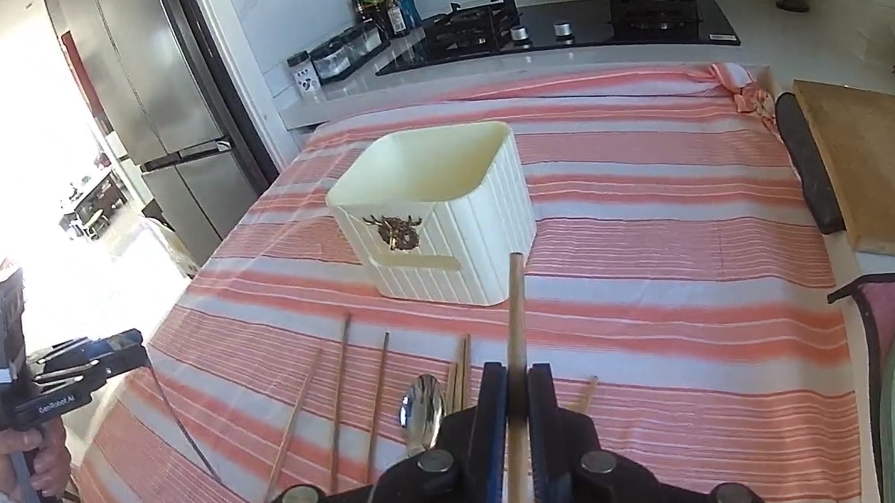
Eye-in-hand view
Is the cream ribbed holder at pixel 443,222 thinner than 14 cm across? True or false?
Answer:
False
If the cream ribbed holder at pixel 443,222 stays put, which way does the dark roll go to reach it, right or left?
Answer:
Left
